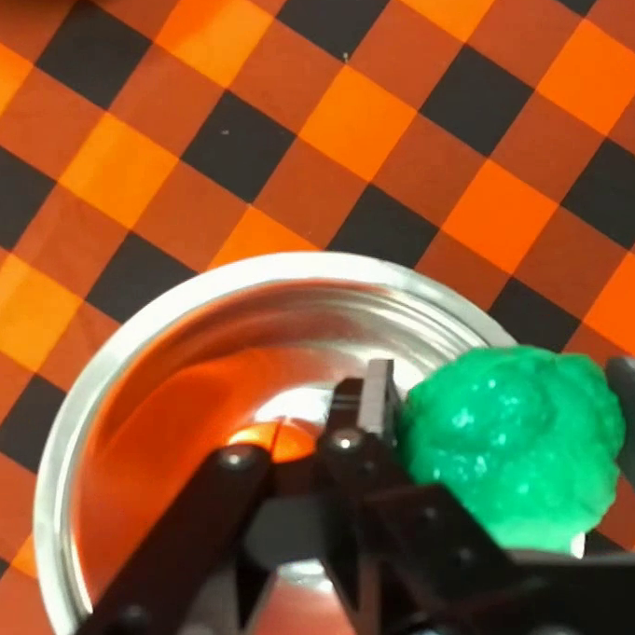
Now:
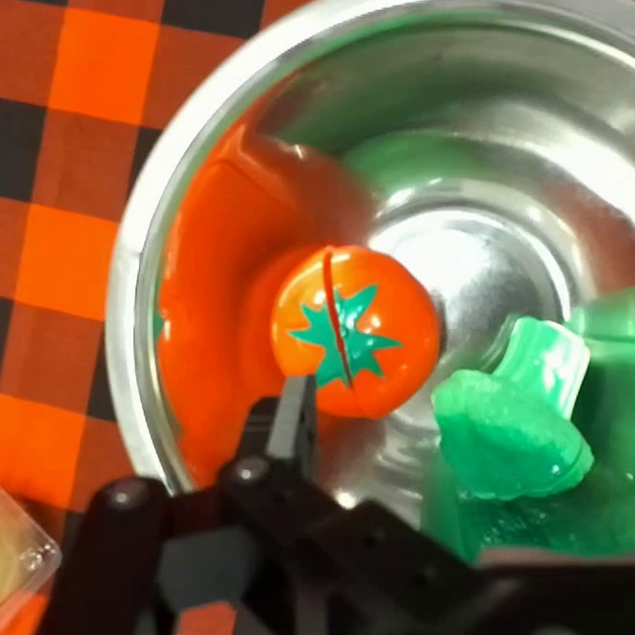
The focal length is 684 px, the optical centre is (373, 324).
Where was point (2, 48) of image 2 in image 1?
[37, 120]
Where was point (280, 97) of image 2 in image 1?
[255, 299]
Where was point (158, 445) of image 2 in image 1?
[60, 524]
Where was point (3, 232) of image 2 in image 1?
out of view
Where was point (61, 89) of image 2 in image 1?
[75, 173]
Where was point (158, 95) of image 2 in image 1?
[155, 213]
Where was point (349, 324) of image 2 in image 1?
hidden
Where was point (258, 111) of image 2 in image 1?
[235, 302]
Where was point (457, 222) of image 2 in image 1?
hidden
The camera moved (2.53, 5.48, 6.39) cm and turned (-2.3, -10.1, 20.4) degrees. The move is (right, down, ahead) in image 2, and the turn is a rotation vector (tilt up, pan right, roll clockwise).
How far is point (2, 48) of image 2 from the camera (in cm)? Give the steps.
Same point in image 1: (37, 120)
Lens distortion: small
Without the rotation = (37, 120) rotated by (2.3, 10.1, -20.4) degrees = (122, 208)
Parallax in y = 208 - 48 = 160 px
Pixels from centre = 208 - 324 = -116 px
Depth = (focal length · move down - pixels from centre · move ahead) / parallax = (684 · 5.48 - (-116) · 6.39) / 160 = (3748.32 - (-741.24)) / 160 = 4489.56 / 160 = 28.1 cm
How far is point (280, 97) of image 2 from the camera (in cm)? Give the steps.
Same point in image 1: (255, 299)
Lens distortion: small
Without the rotation = (255, 299) rotated by (2.3, 10.1, -20.4) degrees = (368, 294)
Parallax in y = 294 - 97 = 197 px
Pixels from centre = 294 - 324 = -30 px
Depth = (focal length · move down - pixels from centre · move ahead) / parallax = (684 · 5.48 - (-30) · 6.39) / 197 = (3748.32 - (-191.7)) / 197 = 3940.02 / 197 = 20.0 cm
